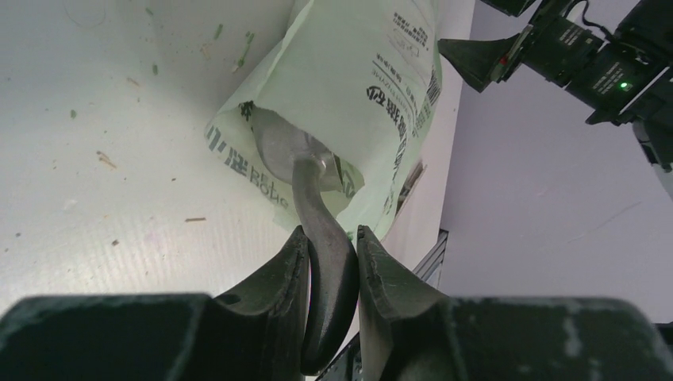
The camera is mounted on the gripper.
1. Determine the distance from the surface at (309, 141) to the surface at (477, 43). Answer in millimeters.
About 368 millimeters.
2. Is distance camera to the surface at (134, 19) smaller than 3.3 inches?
No.
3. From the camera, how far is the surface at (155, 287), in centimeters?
About 20.0 centimeters.
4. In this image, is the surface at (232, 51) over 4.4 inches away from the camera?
Yes.
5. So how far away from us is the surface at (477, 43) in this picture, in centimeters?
About 43.2 centimeters.
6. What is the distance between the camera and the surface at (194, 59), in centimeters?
About 18.6 centimeters.
